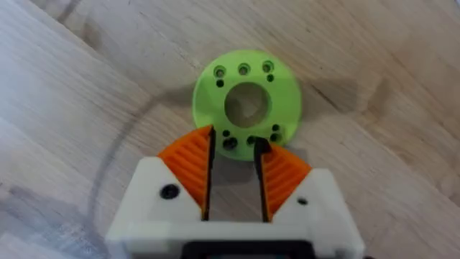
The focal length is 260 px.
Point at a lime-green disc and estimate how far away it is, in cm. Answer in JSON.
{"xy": [243, 67], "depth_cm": 21.3}
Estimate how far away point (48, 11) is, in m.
0.211
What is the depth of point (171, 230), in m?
0.107
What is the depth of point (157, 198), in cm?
12.6
